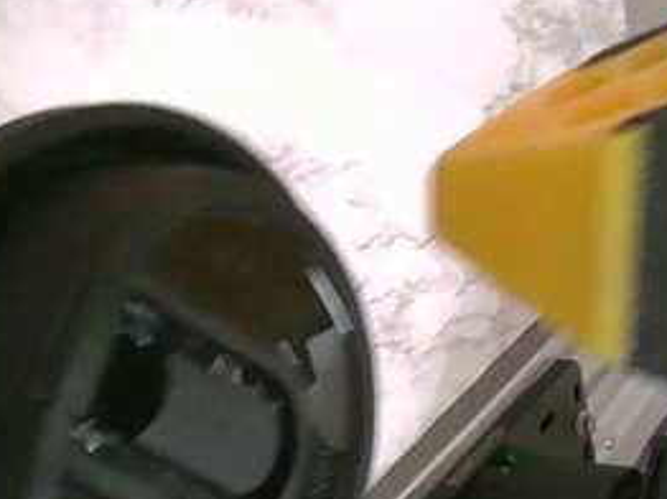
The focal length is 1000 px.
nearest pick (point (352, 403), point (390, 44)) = point (352, 403)
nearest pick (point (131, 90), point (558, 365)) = point (131, 90)
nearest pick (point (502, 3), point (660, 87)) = point (660, 87)
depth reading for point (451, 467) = 16.0 inches
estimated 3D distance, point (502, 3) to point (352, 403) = 13.2 inches
